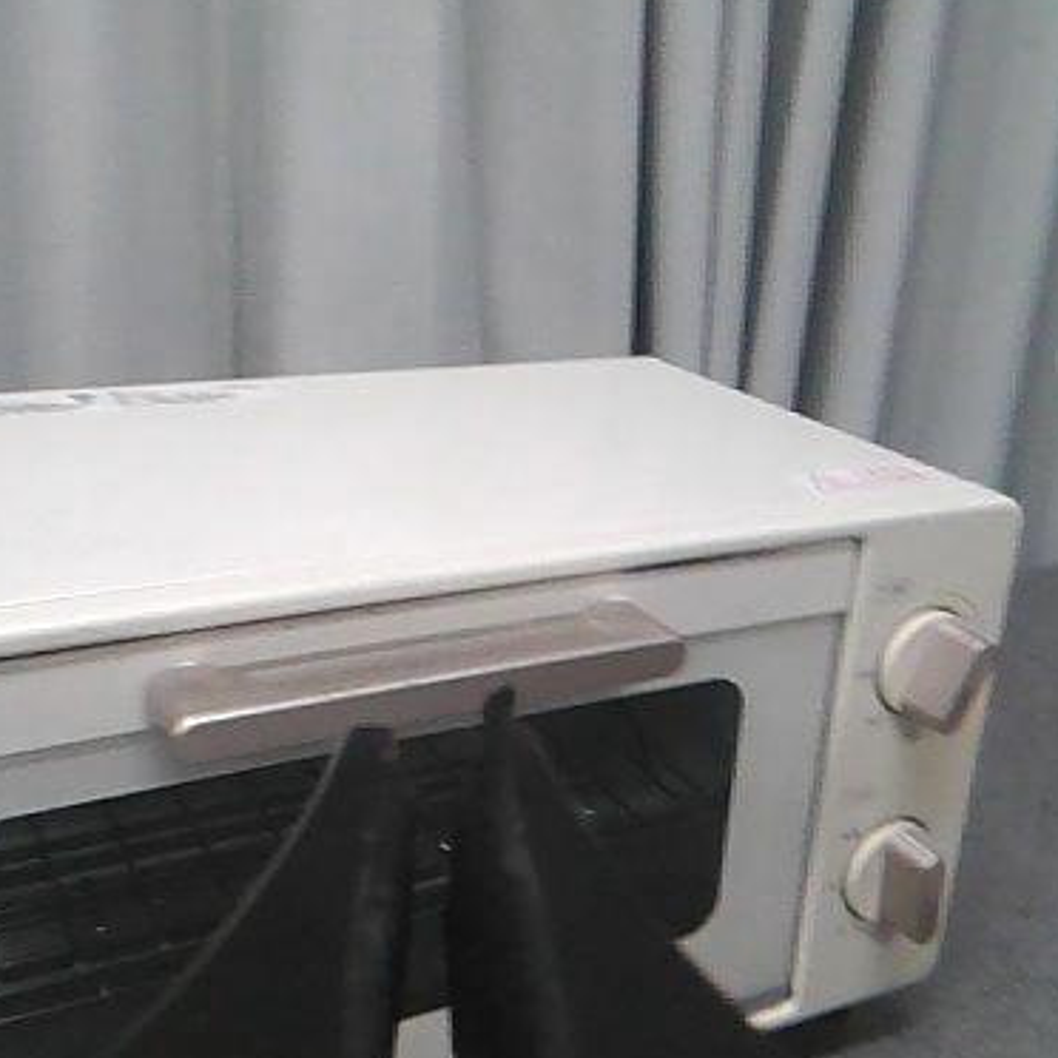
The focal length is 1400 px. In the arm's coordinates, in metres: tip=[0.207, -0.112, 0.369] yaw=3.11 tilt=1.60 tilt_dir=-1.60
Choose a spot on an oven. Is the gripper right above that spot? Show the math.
Oven: at (69, 635)
Going straight down, the gripper lands: below the picture
Offset right in the picture ≈ -0.075 m
Offset up in the picture ≈ 0.177 m
Picture right, in the arm's axes = (cos(yaw), sin(yaw)) = (cos(3.11), sin(3.11)) = (-1.000, 0.032)
Picture up, in the arm's axes = (-sin(yaw), cos(yaw)) = (-0.032, -1.000)
Move = offset right · picture right + offset up · picture up = -0.075 · (-1.000, 0.032) + 0.177 · (-0.032, -1.000) = (0.069, -0.179) m
New position = tip + move = (0.207, -0.112) + (0.069, -0.179) = (0.276, -0.291) m
Length of the move = √(0.069² + (-0.179)²) = 0.192 m
Lined up (within 0.02 m)? 0.192 ≥ 0.02, so no
